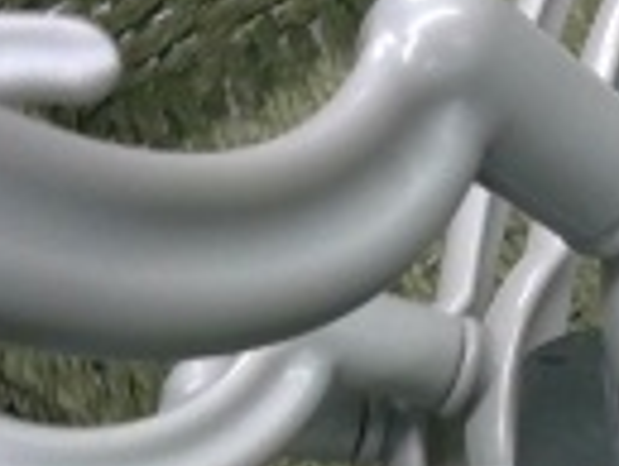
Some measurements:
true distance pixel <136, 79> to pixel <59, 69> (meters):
0.16
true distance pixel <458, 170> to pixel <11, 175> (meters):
0.03
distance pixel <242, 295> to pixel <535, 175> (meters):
0.03
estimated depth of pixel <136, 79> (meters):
0.27
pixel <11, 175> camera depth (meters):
0.06
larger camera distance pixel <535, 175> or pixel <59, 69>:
pixel <59, 69>
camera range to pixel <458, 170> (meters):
0.08
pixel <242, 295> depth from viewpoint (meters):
0.07
